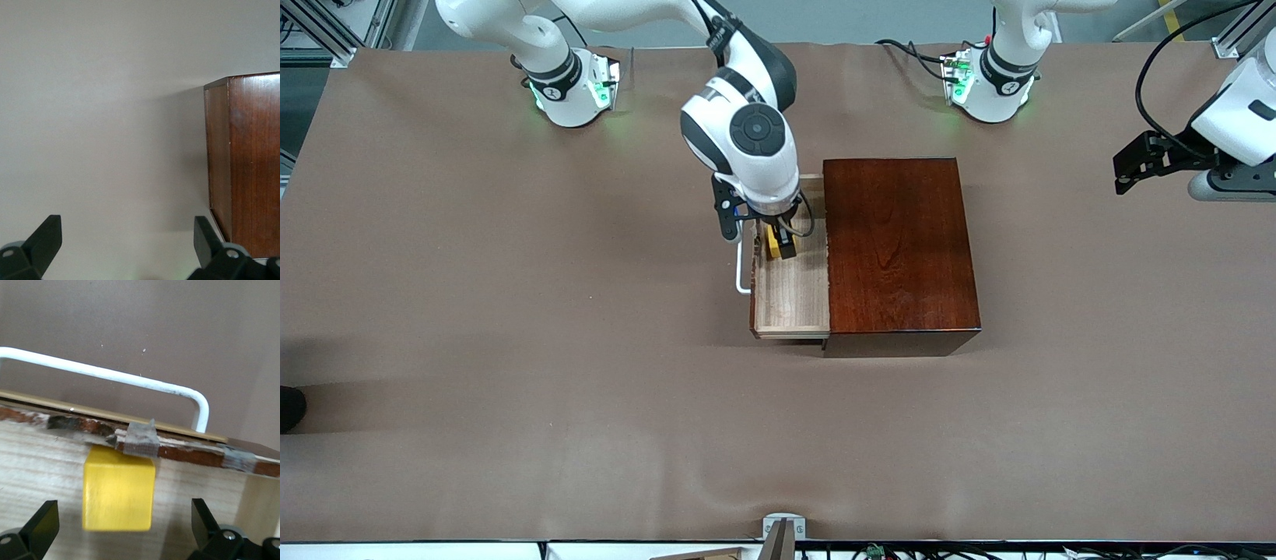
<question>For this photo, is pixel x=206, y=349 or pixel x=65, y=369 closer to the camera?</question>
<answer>pixel x=65, y=369</answer>
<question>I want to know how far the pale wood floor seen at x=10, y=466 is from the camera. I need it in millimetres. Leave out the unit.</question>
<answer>185</answer>
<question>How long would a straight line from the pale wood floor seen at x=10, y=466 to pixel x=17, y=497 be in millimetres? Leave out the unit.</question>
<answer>27</answer>
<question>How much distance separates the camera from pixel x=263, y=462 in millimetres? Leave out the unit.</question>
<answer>132</answer>
